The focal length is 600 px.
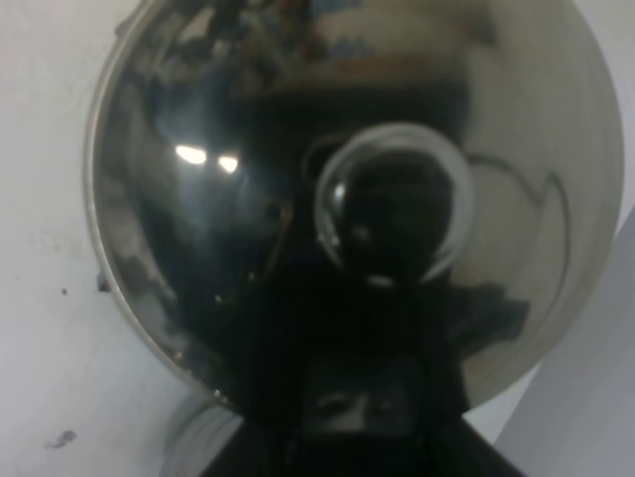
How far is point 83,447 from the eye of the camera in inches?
9.71

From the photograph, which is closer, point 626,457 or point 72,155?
point 72,155

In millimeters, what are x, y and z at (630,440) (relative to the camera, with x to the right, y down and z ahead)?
(191, 120, 365)

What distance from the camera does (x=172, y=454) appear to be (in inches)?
10.42

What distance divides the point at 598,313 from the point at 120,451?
0.972 feet

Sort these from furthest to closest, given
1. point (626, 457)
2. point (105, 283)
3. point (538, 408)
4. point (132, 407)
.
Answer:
1. point (538, 408)
2. point (626, 457)
3. point (132, 407)
4. point (105, 283)

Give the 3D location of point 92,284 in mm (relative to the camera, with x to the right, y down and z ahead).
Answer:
(-77, 15, 208)

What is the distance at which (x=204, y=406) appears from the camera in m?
0.26

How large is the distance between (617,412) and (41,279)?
0.34 meters

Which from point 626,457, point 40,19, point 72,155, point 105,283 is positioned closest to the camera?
point 40,19

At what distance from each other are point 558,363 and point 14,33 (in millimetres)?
376

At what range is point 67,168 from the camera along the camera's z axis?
18.3cm

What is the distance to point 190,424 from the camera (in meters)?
0.26

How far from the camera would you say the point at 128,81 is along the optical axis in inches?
6.59

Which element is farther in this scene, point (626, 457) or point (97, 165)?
point (626, 457)

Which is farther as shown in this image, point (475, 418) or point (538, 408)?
point (538, 408)

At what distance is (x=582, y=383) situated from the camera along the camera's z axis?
39.4cm

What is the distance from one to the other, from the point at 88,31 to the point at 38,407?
0.459 feet

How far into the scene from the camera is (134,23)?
0.547 feet

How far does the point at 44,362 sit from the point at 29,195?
67 millimetres

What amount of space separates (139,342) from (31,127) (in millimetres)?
93

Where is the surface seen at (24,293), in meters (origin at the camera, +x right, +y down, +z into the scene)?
(-0.096, 0.017, 0.199)

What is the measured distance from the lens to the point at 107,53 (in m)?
0.17
